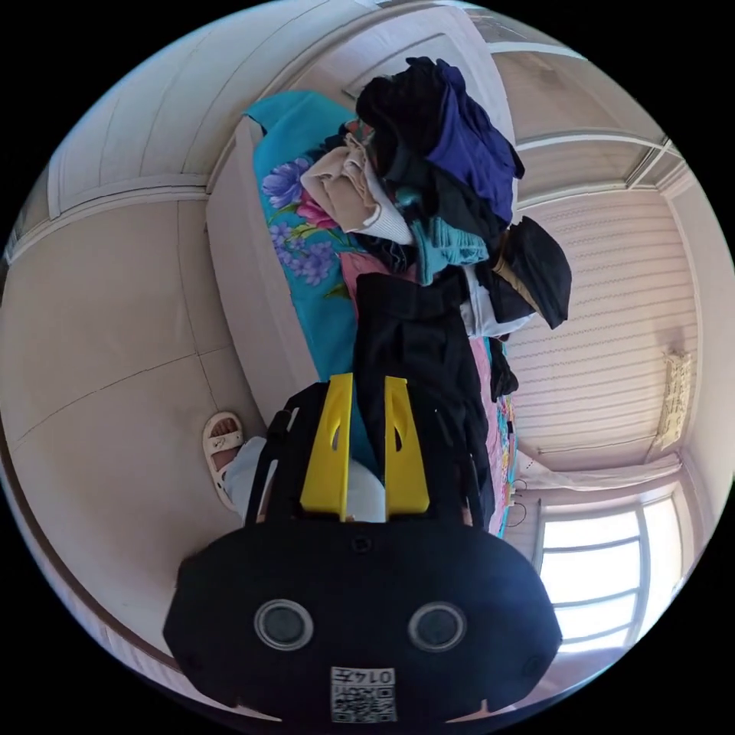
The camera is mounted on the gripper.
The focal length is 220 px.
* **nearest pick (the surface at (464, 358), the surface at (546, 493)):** The surface at (464, 358)
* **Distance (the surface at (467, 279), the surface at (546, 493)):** 302 centimetres
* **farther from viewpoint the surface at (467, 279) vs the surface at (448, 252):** The surface at (467, 279)
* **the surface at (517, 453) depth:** 213 centimetres
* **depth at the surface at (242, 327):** 51 centimetres
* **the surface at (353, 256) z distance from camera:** 30 centimetres
